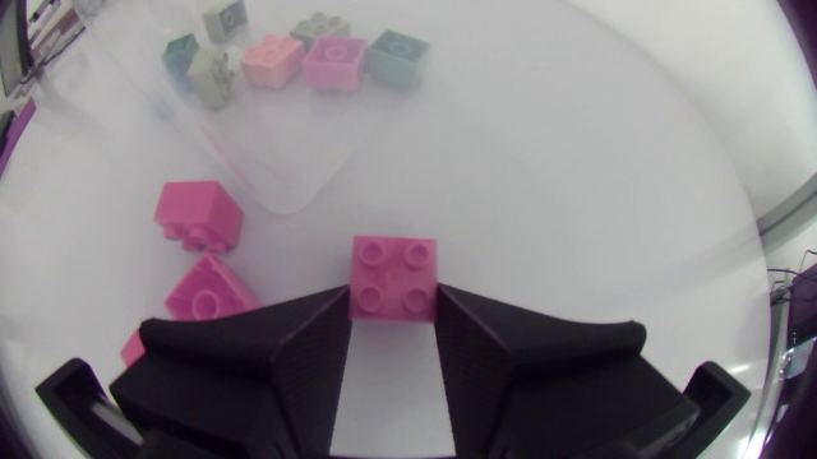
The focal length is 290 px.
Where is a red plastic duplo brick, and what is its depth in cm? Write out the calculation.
Pixel: (393, 270)
Opposite edges: (350, 277), (437, 280)
Size in the image = sqrt((437 - 350)**2 + (280 - 277)**2) = 87 px
True size ~ 3.0 cm
Depth = focal length * true size / size in the image = 290 * 3.0 / 87 = 10.0 cm
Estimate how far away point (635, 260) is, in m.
0.137
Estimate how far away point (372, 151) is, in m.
0.149
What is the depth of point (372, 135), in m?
0.153
